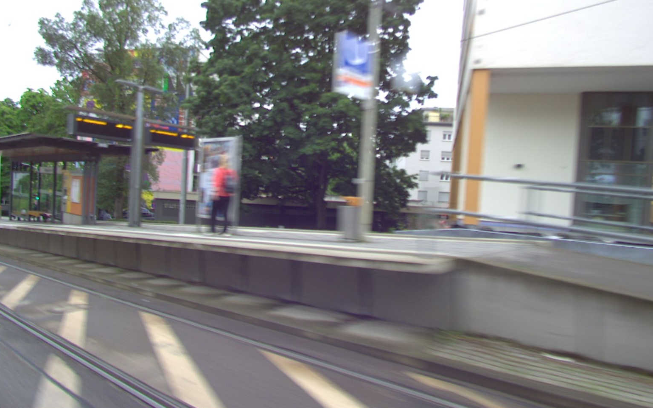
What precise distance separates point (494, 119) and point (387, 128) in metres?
5.38

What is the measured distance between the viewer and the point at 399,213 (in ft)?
93.4

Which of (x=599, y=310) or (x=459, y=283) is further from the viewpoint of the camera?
(x=459, y=283)

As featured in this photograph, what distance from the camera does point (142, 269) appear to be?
7553 mm

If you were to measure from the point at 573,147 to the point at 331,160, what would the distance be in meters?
9.76

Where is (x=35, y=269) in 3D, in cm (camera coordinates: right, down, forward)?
(-970, 211, 1376)

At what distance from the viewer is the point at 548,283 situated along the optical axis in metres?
4.96

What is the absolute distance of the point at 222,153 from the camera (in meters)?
22.3

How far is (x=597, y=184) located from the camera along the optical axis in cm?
1626

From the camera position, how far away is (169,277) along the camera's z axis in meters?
8.30

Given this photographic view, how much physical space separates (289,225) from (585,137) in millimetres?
22172

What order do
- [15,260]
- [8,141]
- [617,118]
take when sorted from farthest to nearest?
[8,141] > [617,118] > [15,260]

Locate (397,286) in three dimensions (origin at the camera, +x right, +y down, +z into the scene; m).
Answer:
(0.79, 0.89, 4.76)

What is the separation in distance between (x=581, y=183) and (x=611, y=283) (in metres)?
12.3

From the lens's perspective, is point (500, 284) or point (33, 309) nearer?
point (500, 284)

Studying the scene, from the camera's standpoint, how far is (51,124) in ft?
184

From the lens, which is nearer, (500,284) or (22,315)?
(500,284)

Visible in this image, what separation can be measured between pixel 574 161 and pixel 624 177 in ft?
7.05

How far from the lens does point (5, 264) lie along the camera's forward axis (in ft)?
53.6

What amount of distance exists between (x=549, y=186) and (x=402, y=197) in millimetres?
15509

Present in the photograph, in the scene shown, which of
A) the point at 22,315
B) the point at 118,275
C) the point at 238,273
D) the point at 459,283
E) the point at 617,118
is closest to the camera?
the point at 459,283

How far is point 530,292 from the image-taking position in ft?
15.3

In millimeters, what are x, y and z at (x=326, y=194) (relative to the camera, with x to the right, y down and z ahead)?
(-43, -620, 27982)
